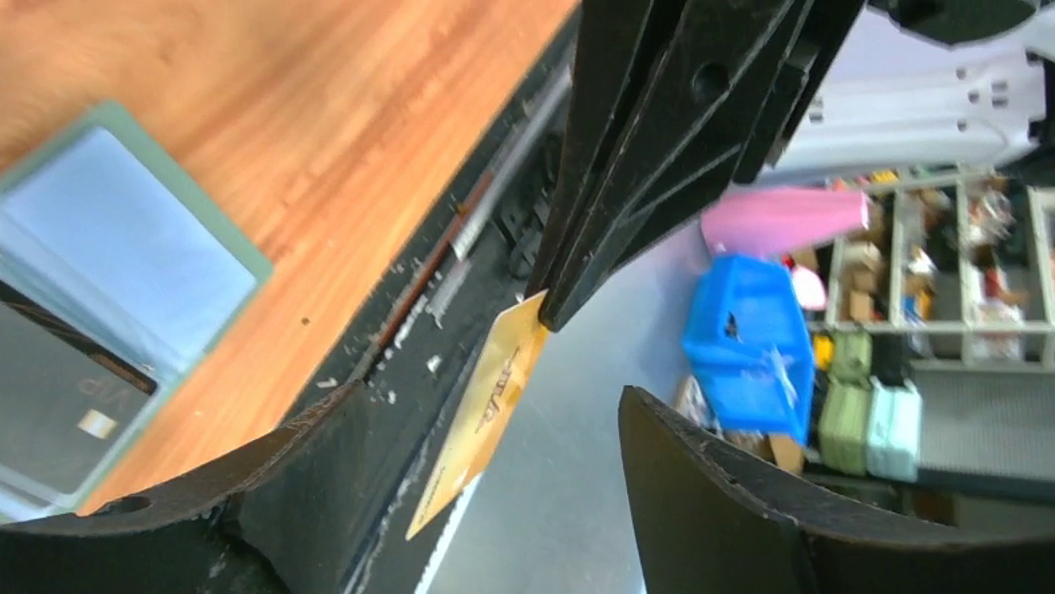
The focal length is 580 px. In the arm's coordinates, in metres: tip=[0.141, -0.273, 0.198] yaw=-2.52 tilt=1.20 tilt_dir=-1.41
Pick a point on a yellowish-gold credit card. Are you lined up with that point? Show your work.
Yellowish-gold credit card: at (518, 335)
Spot straight below the gripper: (186, 385)
Error right in the image: about 0.019 m
Error up in the image: about 0.017 m
Image right, in the arm's axes = (cos(yaw), sin(yaw)) = (cos(-2.52), sin(-2.52)) = (-0.813, -0.582)
Image up, in the arm's axes = (-sin(yaw), cos(yaw)) = (0.582, -0.813)
Move = error right * image right + error up * image up = 0.019 * (-0.813, -0.582) + 0.017 * (0.582, -0.813) = (-0.006, -0.025) m
Target = tip + move = (0.141, -0.273) + (-0.006, -0.025) = (0.135, -0.298) m
Distance to move = sqrt((-0.006)^2 + (-0.025)^2) = 0.026 m
Lined up (within 0.02 m)? 0.026 >= 0.02, so no
